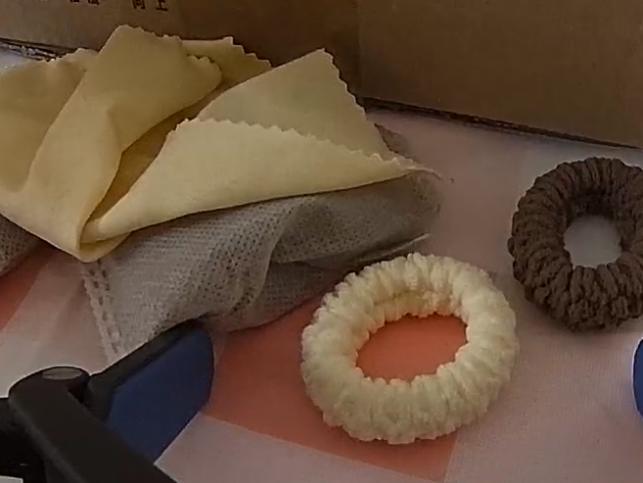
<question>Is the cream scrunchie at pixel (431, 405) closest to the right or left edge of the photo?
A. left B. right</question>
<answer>B. right</answer>
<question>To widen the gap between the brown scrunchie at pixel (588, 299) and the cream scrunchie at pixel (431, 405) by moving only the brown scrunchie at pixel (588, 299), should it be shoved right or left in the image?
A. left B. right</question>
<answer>B. right</answer>
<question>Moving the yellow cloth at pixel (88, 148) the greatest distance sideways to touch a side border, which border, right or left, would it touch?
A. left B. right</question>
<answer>B. right</answer>
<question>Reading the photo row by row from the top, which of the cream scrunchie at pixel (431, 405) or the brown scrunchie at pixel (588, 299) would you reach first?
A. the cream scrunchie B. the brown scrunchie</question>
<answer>B. the brown scrunchie</answer>
